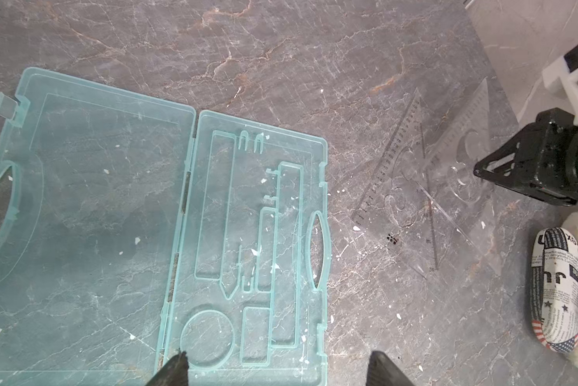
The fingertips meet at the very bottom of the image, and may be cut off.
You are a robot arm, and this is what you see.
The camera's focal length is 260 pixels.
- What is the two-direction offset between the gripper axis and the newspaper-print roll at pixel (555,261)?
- It's 370mm to the right and 110mm down.
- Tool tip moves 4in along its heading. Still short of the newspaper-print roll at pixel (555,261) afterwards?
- Yes.
